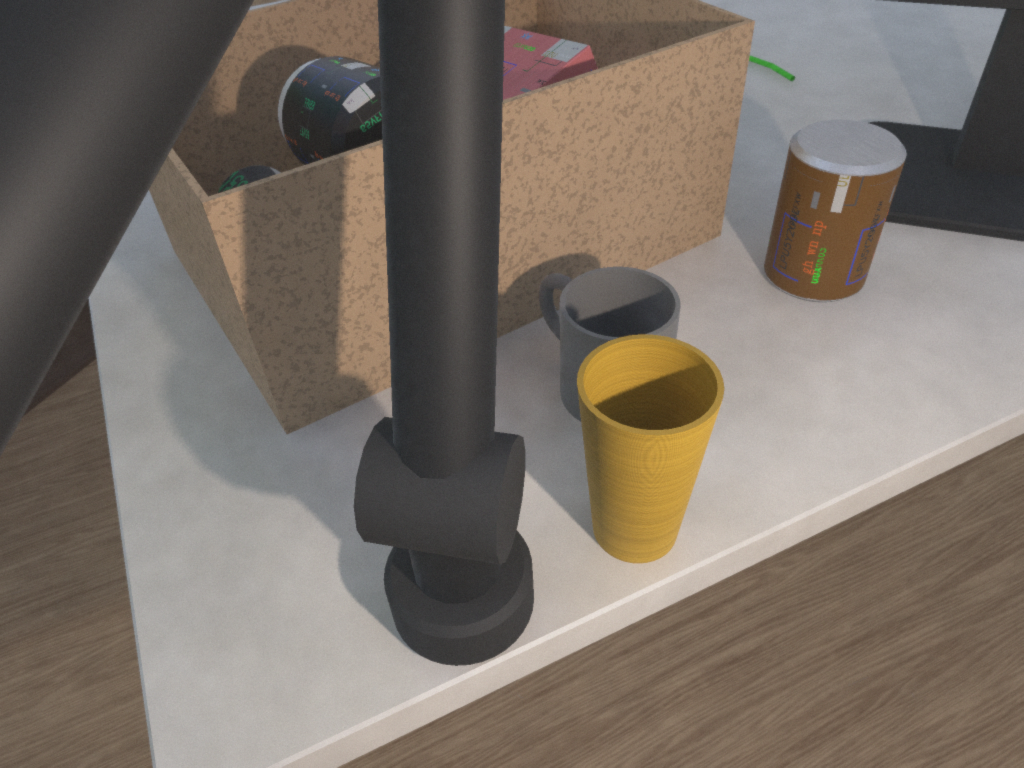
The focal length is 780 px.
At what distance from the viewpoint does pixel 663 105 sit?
52.6 cm

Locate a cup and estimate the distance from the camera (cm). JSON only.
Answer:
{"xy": [641, 461], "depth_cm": 35.4}

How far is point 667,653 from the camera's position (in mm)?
1081

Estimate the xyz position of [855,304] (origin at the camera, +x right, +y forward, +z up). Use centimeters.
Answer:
(25.1, 57.4, 5.8)

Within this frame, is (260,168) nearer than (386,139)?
No

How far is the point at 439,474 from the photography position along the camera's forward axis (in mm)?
319

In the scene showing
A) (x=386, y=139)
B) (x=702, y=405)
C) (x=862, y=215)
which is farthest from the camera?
(x=862, y=215)

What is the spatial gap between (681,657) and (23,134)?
1.076 metres

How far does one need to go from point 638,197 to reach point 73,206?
46.4 cm

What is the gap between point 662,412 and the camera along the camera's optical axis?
0.410 m

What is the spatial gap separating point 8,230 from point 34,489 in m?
1.436

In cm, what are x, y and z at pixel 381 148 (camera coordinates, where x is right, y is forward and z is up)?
(-7.1, 42.7, 12.8)

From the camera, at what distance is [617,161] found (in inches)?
20.93

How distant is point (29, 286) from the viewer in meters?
0.140

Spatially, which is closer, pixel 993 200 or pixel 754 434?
pixel 754 434

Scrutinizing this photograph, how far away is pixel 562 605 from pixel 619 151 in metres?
0.300

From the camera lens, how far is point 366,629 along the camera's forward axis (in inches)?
15.89

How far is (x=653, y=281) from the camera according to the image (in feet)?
1.596
